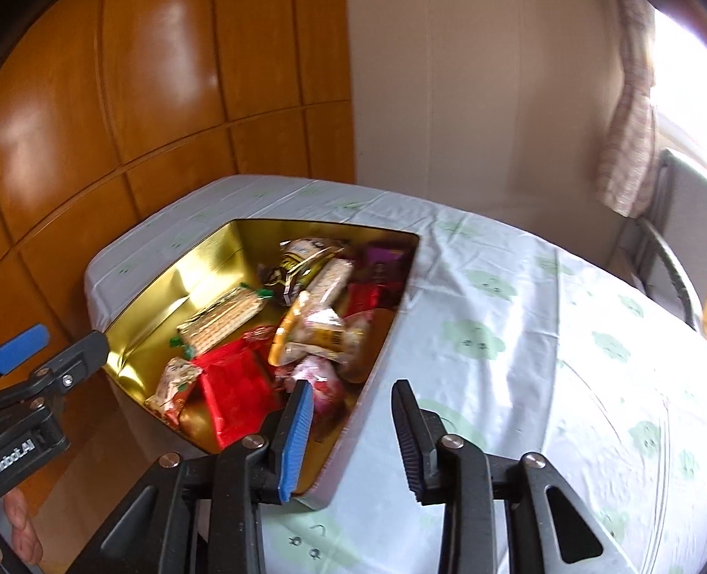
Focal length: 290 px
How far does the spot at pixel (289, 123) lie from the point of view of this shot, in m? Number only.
1.00
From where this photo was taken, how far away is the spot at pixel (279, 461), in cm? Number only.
7
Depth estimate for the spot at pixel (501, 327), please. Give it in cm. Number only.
26
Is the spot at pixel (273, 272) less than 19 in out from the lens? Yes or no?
yes
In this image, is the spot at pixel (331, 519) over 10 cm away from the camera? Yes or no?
yes
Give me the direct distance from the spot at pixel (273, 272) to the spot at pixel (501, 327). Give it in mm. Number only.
244
